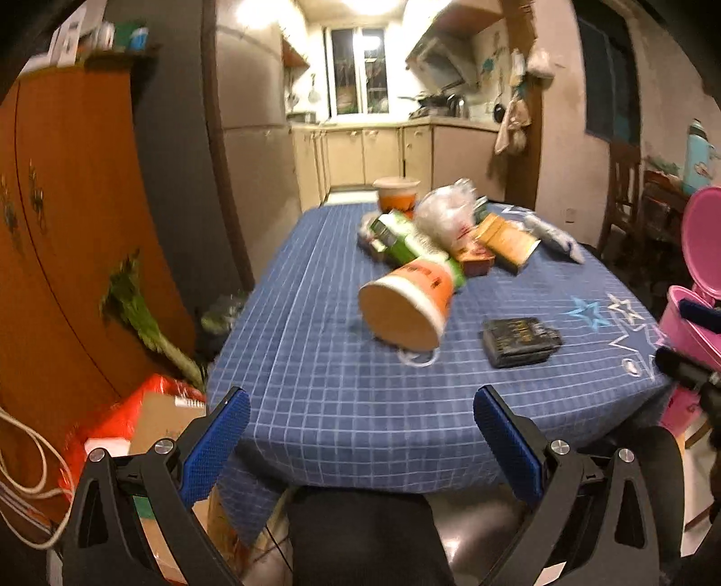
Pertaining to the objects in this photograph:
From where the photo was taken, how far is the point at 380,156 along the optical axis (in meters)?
2.67

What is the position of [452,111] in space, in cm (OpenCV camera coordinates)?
(63.6, -134.1, 148.2)

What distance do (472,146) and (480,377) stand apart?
5.246ft

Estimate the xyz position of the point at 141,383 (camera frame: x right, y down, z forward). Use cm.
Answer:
(-57.9, 20.5, 54.3)

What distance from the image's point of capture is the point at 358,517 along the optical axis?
6.85 inches

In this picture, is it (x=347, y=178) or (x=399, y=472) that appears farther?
(x=347, y=178)

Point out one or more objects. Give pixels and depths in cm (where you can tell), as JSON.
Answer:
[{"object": "black packet", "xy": [520, 342], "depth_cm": 21.7}, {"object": "pink bin", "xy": [693, 323]}, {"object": "green carton", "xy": [405, 239], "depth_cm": 34.7}, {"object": "chair", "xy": [623, 198]}, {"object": "blue checked cloth", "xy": [315, 397], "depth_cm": 21.3}, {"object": "orange wooden cabinet", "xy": [58, 235]}]

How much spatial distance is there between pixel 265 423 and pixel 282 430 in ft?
0.05

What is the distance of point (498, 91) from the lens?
124.7 cm

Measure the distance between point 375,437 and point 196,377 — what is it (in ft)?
2.31

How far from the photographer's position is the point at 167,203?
65.6cm

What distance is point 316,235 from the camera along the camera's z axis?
47.5cm

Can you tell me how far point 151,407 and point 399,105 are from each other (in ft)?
11.70

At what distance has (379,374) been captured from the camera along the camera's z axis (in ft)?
0.75

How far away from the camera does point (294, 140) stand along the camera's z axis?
4.476 feet

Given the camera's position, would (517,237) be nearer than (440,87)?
Yes

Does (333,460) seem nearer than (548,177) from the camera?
Yes

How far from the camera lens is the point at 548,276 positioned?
1.081 feet
